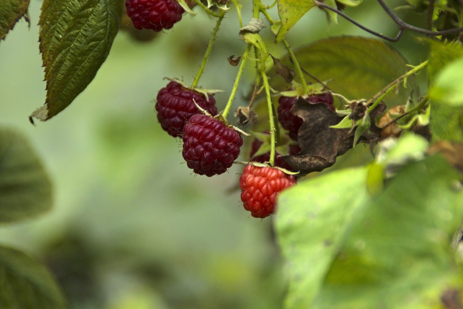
how long is the thing, the thorny stem at (270, 119)
Answer: 2.7 centimeters
I'd like to know the width of the withered leaf at (325, 136).
Answer: 2.0 centimeters
Would a ruler show the dark red raspberry at (209, 145) as wider than 4.4 centimeters?
Answer: no
For my depth test, please say which of the withered leaf at (325, 136) and the serrated leaf at (354, 67) is the farther object.
Answer: the serrated leaf
